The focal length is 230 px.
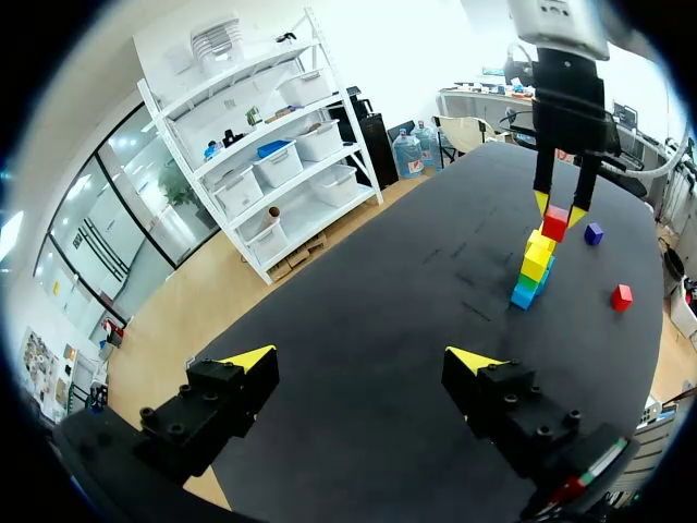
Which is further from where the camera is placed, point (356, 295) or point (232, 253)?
point (232, 253)

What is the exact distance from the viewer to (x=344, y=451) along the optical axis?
0.22 meters

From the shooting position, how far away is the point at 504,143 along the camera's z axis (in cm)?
64.7

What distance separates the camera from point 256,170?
4.234 feet

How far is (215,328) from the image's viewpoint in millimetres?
1495

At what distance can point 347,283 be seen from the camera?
16.03 inches

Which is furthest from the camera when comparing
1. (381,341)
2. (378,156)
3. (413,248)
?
(378,156)

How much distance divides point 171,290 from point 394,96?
11.146 ft

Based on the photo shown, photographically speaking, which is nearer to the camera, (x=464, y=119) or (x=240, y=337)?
(x=240, y=337)

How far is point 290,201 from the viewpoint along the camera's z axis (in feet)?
6.11

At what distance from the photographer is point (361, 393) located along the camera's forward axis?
0.27m

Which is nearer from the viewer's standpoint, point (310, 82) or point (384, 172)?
point (310, 82)

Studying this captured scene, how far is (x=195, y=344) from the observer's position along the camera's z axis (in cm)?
143.1

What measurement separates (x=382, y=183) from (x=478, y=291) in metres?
1.89

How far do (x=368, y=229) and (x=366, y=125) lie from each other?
5.239 feet

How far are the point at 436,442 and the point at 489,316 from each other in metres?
0.18

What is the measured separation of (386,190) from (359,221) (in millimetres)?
471

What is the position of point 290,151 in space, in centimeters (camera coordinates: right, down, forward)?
(-43.2, -71.9, 127.4)

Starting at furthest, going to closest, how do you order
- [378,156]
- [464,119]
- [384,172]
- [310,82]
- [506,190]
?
[384,172], [378,156], [464,119], [310,82], [506,190]

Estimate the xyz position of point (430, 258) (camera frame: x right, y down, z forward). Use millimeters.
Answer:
(126, -13, 388)

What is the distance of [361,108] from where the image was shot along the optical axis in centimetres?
164.7

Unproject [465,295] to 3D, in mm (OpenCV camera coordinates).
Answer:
(161, 45, 318)

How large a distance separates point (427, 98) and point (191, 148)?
243.2cm
